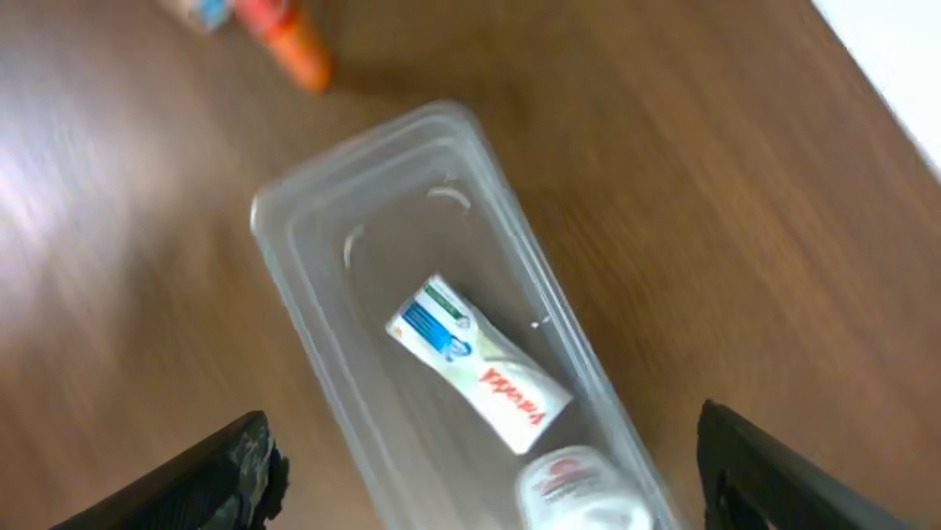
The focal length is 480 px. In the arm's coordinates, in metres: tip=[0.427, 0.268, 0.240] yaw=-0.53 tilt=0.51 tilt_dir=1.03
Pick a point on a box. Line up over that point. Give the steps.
Box: pixel (478, 361)
Going straight down, the gripper lands at: (465, 345)
Gap right in the image ~ 0.008 m
Gap up in the image ~ -0.010 m
Image right, in the arm's axes = (cos(yaw), sin(yaw)) = (cos(-0.53), sin(-0.53)) = (0.863, -0.506)
Image up, in the arm's axes = (-sin(yaw), cos(yaw)) = (0.506, 0.863)
Move = gap right * image right + gap up * image up = 0.008 * (0.863, -0.506) + (-0.010) * (0.506, 0.863) = (0.002, -0.013) m
Goal = tip + move = (0.427, 0.268) + (0.002, -0.013) = (0.429, 0.255) m
Length of the move = sqrt(0.002**2 + (-0.013)**2) = 0.013 m
Already lined up (within 0.02 m)? 0.013 < 0.02, so yes
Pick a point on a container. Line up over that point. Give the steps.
Container: pixel (280, 221)
Going straight down, the gripper lands at: (465, 345)
Gap right in the image ~ -0.137 m
Gap up in the image ~ 0.085 m
Image right, in the arm's axes = (cos(yaw), sin(yaw)) = (cos(-0.53), sin(-0.53)) = (0.863, -0.506)
Image up, in the arm's axes = (-sin(yaw), cos(yaw)) = (0.506, 0.863)
Move = gap right * image right + gap up * image up = -0.137 * (0.863, -0.506) + 0.085 * (0.506, 0.863) = (-0.075, 0.143) m
Goal = tip + move = (0.427, 0.268) + (-0.075, 0.143) = (0.352, 0.411) m
Length of the move = sqrt((-0.075)**2 + 0.143**2) = 0.161 m
Already lined up (within 0.02 m)? 0.161 >= 0.02, so no
